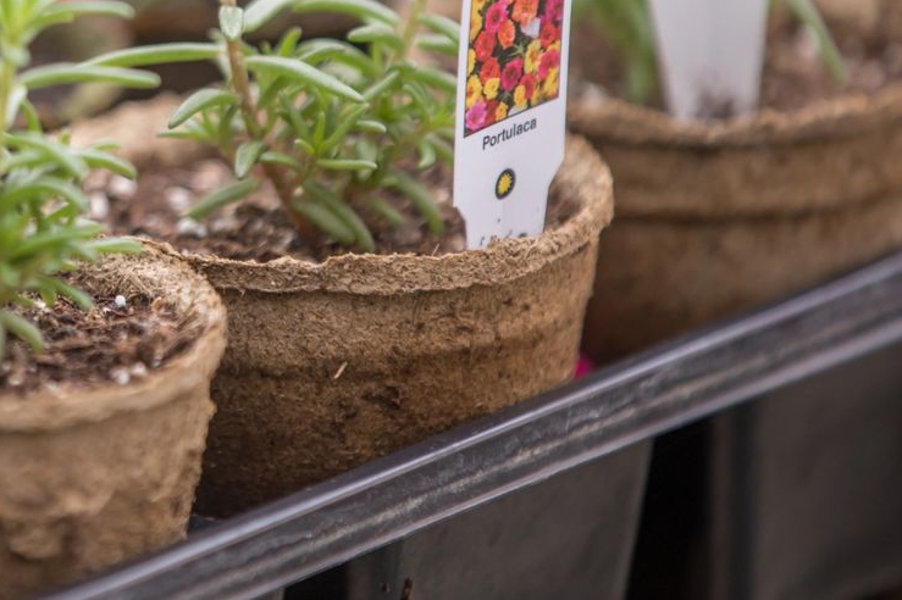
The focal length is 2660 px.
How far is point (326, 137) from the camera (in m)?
0.569
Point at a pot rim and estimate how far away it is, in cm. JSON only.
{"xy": [3, 404], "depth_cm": 47.9}
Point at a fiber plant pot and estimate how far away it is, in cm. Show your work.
Pixel: (377, 332)
Edge pixels: (222, 365), (588, 289)
Span in pixels = √((588 − 222)² + (365 − 289)²) = 374 px
Actual span ≈ 7.7 cm
Distance from the camera = focal length × actual span ÷ span in pixels = 2660 × 7.7 ÷ 374 = 54.8 cm
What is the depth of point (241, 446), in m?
0.554
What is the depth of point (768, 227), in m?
0.644
